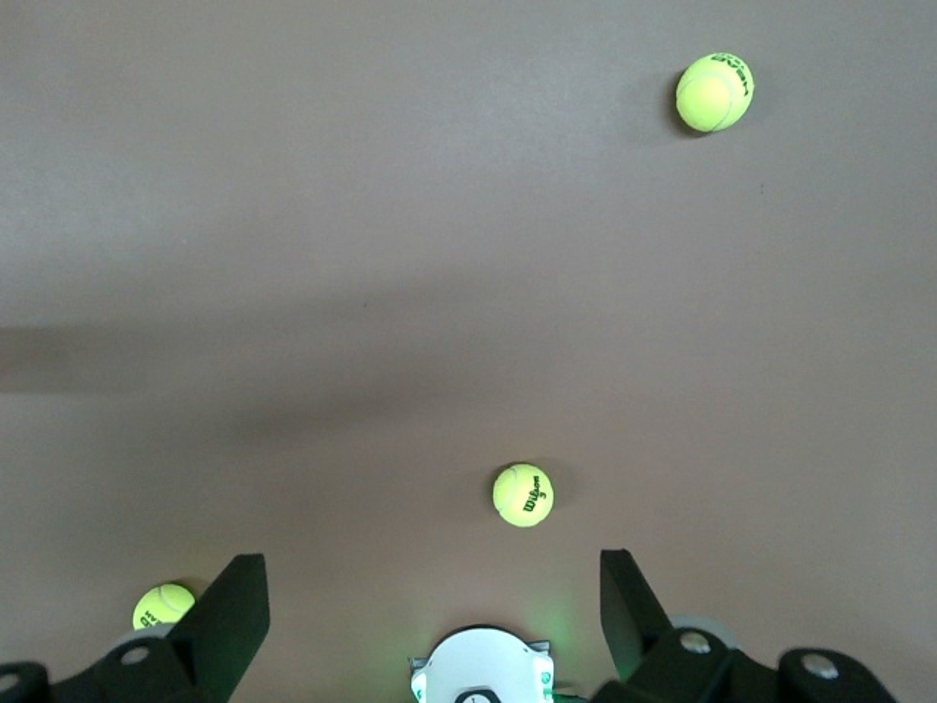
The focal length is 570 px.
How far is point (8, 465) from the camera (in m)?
0.663
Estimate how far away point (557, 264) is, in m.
0.601
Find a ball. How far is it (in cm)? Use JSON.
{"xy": [718, 84], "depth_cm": 50.0}
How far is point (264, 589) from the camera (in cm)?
15.4
